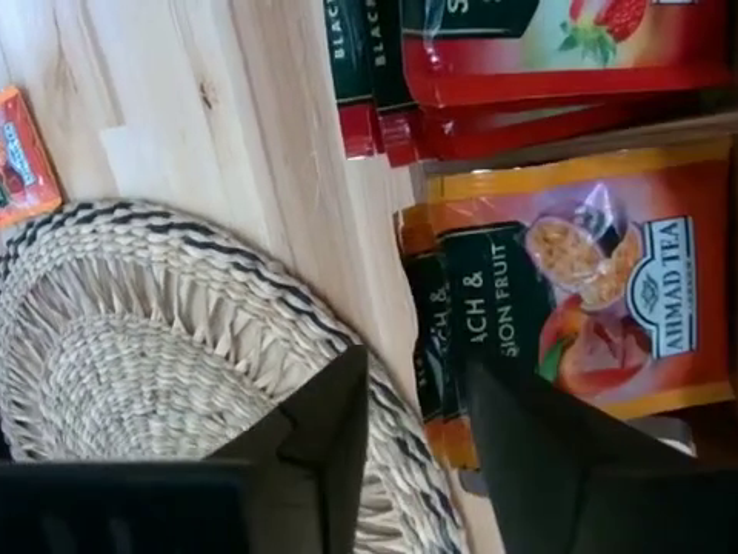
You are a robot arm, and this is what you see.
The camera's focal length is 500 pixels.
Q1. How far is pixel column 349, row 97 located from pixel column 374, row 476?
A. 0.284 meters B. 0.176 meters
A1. B.

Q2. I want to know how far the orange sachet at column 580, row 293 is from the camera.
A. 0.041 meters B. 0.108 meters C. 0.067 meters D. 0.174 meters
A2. B.

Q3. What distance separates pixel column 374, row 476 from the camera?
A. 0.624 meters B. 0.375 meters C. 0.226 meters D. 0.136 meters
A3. C.

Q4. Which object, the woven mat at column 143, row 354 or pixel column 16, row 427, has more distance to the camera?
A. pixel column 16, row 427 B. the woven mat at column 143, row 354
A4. A.

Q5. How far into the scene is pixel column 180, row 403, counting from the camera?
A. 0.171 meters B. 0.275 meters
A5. B.

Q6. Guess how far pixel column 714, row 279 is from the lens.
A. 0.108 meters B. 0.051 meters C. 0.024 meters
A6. A.

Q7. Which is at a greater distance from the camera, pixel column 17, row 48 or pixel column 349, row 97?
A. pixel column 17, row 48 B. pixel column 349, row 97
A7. A.

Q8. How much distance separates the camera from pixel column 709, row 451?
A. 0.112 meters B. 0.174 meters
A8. A.

